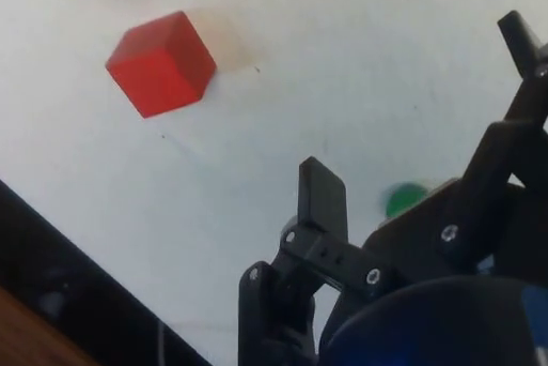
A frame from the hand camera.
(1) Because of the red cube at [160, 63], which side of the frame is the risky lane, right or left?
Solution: left
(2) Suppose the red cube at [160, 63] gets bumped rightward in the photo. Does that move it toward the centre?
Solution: yes
